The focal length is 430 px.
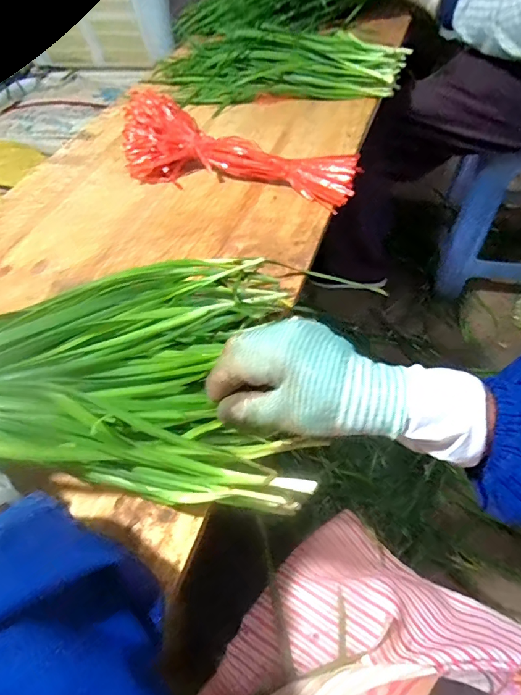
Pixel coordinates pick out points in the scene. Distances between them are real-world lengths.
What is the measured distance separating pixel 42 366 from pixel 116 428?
0.230 feet

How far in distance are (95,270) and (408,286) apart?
3.477ft

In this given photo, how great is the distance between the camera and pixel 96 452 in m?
0.286

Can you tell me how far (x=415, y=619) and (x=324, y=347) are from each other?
0.270 metres

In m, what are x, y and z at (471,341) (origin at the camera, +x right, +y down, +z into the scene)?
(0.586, -0.016, 1.199)

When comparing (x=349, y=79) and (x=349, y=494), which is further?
(x=349, y=494)

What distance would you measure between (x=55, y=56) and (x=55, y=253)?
1674 mm

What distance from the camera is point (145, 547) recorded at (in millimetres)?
297

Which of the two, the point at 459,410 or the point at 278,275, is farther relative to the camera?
the point at 278,275

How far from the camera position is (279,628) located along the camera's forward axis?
37.7 cm

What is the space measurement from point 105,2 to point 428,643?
1.836 m

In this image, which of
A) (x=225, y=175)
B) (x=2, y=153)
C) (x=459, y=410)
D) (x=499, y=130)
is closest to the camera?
(x=459, y=410)

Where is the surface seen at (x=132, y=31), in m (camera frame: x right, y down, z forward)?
(-0.436, -1.075, 1.469)

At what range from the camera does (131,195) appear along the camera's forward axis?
22.71 inches

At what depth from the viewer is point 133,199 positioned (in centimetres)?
57.0

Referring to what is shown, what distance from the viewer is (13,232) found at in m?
0.546

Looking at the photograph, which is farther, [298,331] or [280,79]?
[280,79]

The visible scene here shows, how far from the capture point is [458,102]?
0.868m

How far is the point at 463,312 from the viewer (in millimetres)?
1248

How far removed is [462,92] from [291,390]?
87.6 cm

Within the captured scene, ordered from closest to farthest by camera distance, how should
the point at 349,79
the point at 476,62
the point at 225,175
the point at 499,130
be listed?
the point at 225,175
the point at 349,79
the point at 476,62
the point at 499,130

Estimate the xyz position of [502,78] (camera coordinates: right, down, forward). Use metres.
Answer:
(0.456, -0.506, 0.812)

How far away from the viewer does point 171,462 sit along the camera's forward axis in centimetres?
29.7
